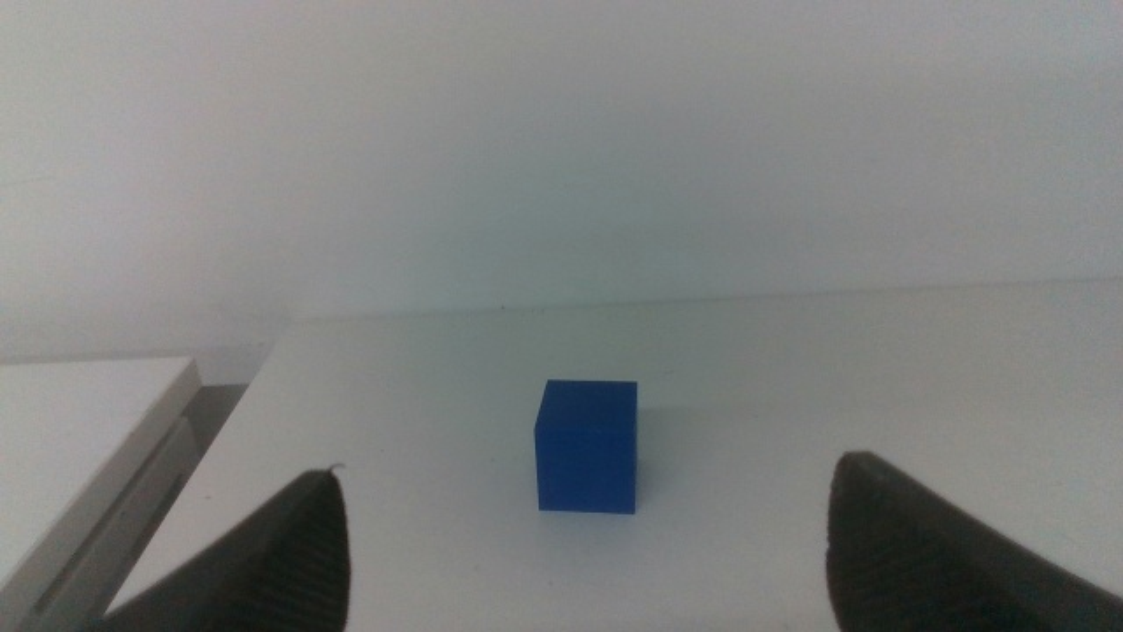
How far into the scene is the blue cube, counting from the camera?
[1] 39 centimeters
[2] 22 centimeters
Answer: 1
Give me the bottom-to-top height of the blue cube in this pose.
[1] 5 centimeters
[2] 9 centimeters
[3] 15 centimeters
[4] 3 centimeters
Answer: 1
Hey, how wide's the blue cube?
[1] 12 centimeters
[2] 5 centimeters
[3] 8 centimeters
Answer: 2
